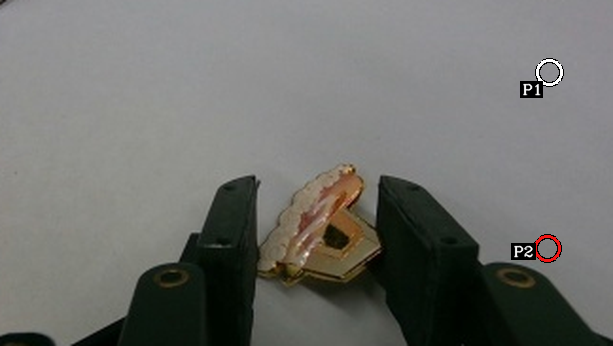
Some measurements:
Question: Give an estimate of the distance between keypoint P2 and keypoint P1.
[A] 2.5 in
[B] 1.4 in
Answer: [A]

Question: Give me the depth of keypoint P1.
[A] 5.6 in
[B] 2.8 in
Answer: [A]

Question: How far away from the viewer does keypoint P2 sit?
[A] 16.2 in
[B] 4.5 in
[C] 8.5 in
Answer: [B]

